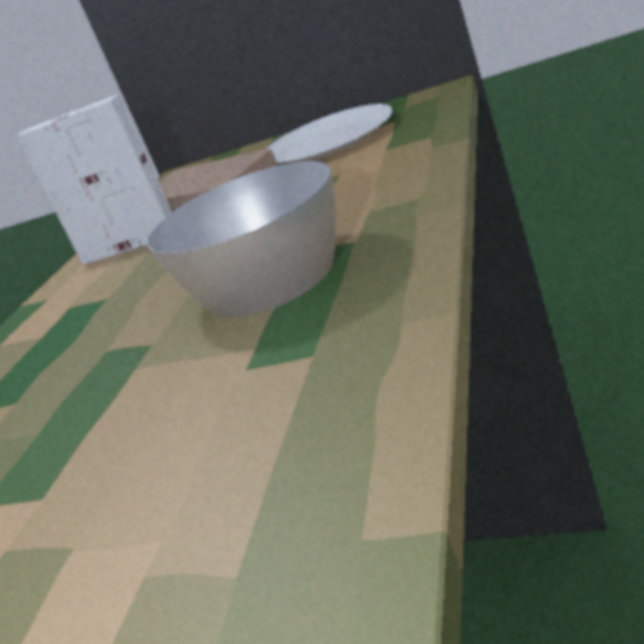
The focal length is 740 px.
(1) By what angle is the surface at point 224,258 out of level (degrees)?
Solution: roughly 79°
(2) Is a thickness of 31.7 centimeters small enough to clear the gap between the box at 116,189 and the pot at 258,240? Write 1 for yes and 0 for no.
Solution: 0
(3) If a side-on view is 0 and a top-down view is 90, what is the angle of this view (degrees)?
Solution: roughly 26°
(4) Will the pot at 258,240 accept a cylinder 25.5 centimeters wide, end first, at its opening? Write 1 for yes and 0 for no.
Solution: 0
